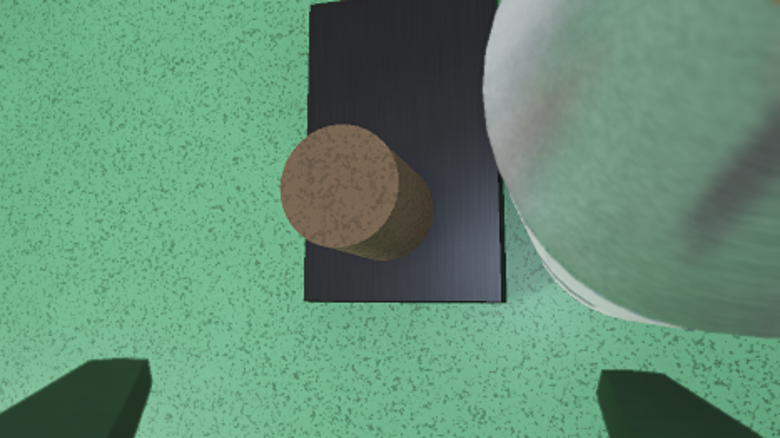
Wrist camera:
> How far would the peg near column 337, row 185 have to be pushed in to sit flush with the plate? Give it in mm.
47 millimetres
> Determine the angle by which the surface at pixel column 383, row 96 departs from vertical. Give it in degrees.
90°
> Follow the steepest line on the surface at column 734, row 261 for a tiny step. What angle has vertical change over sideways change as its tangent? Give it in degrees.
66°
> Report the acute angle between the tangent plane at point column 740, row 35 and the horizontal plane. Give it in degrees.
66°
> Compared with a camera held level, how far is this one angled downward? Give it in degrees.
74°
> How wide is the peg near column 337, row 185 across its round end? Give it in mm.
32 millimetres
